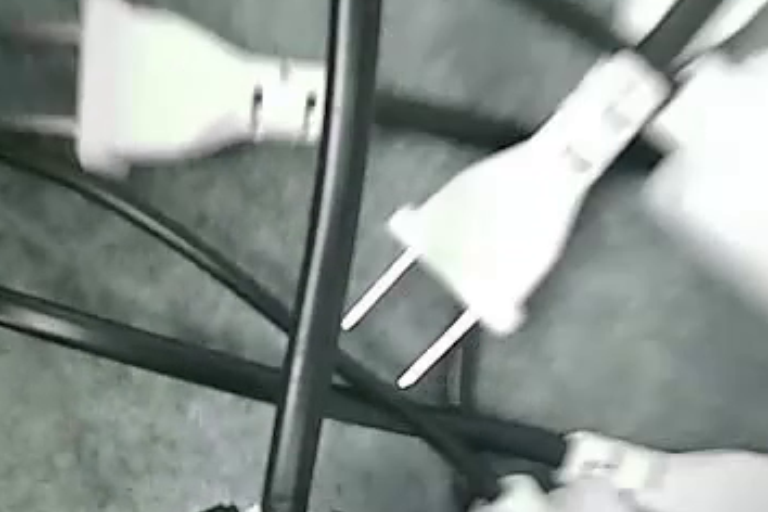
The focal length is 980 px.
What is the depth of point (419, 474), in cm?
15.7
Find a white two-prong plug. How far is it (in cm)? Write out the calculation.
Position in the image: (165, 92)
Endpoints: (141, 162), (191, 23)
Size in the image = sqrt((191 - 141)**2 + (162 - 23)**2) = 148 px
Real size ~ 2.0 cm
Depth = focal length * real size / size in the image = 980 * 2.0 / 148 = 13.2 cm
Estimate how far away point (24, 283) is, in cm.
14.8
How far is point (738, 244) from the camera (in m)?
0.137
